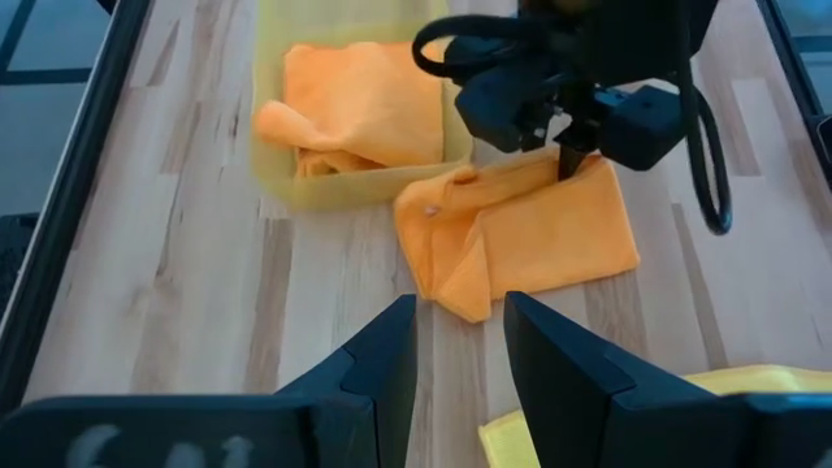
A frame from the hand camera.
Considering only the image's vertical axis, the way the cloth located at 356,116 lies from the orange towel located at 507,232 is up.
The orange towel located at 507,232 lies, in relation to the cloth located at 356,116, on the right side of it in the image.
